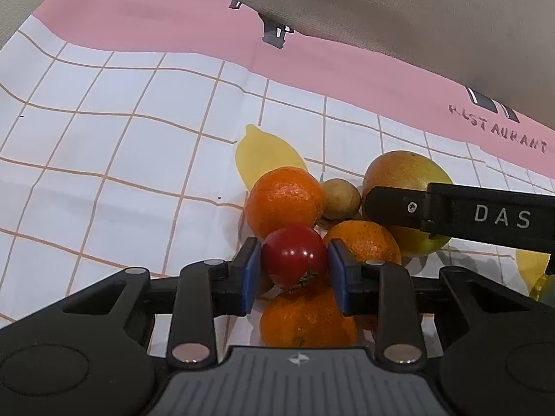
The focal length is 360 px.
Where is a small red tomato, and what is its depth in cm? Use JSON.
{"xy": [295, 255], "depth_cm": 14.5}
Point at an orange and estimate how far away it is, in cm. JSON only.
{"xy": [286, 196], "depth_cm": 17.7}
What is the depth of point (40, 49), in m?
0.228
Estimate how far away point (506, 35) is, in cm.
37.5
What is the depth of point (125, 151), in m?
0.203
